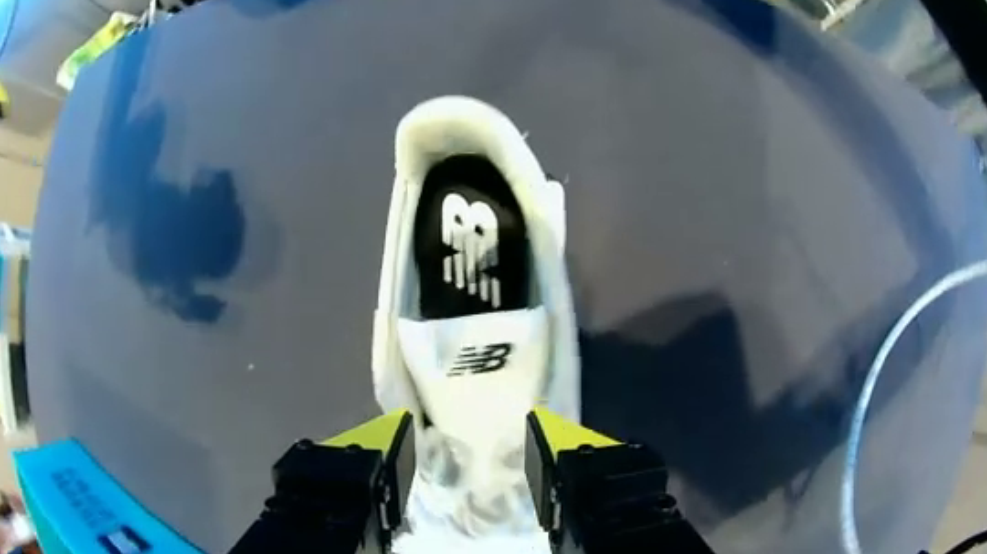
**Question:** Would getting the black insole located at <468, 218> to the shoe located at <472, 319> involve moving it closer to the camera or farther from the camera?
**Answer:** closer

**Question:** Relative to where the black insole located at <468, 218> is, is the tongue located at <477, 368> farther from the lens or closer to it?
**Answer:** closer

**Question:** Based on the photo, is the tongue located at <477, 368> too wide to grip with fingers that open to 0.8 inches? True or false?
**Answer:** true

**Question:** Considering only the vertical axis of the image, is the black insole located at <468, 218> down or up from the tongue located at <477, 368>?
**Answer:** up

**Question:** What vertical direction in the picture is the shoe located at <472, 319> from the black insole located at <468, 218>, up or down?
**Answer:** down

